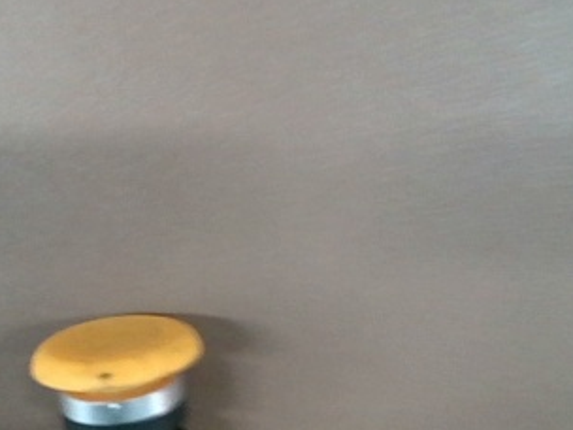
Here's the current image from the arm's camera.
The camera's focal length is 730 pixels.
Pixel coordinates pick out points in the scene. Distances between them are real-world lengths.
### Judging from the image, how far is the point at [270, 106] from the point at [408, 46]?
around 0.034 metres

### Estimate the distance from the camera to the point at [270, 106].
around 0.177 metres

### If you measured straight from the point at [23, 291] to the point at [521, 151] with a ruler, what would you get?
around 0.126 metres

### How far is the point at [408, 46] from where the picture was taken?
around 0.176 metres

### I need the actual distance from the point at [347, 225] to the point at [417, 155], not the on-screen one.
around 0.023 metres

